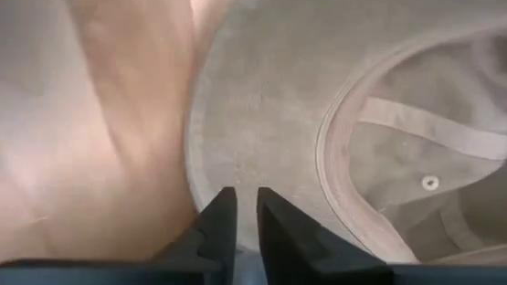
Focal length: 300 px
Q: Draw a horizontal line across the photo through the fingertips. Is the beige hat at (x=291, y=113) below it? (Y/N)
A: N.
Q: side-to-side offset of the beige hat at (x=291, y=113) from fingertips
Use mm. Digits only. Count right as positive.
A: 25
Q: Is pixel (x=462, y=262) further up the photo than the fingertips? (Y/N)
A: N.
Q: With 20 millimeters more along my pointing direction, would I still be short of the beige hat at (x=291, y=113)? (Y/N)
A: Y.
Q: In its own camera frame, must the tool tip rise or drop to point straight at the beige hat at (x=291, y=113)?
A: up
